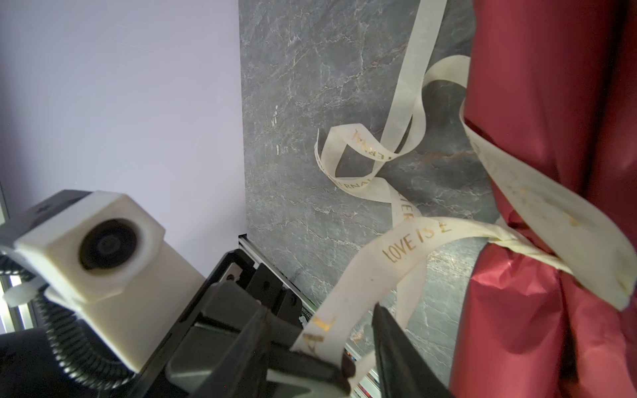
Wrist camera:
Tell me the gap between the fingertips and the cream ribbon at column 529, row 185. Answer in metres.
Around 0.108m, I'd say.

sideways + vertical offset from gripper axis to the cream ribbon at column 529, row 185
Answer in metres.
It's 0.095m right and 0.044m up in the gripper's frame.

